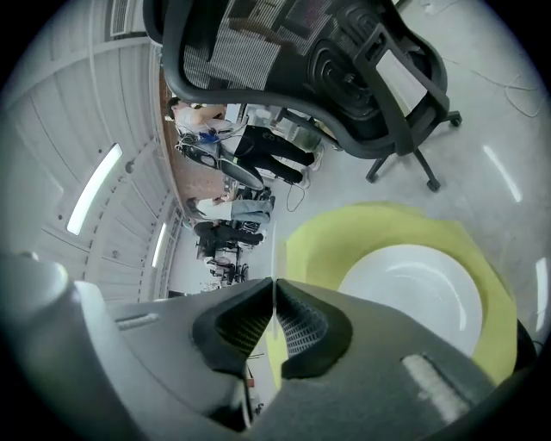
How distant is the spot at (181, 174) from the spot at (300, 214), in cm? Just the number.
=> 320.8
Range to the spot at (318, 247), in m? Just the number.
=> 0.210
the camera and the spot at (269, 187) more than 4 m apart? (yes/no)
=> no
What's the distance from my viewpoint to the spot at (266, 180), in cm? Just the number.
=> 251.8
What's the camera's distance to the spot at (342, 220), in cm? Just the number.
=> 17.2
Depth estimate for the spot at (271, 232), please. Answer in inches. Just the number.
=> 88.4
